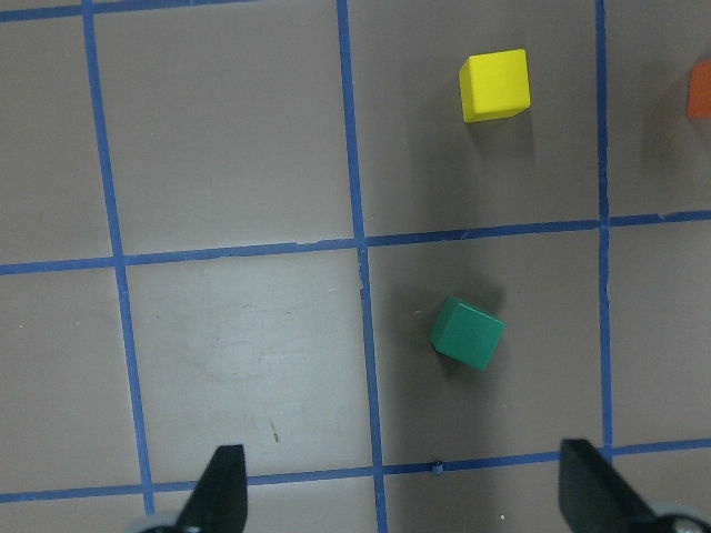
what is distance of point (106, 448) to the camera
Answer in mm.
527 mm.
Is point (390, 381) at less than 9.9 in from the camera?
Nope.
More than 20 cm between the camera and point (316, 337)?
Yep.
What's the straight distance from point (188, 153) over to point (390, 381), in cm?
30.0 cm.
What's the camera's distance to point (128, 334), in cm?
51.5 cm.
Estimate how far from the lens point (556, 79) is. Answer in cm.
49.2 cm.
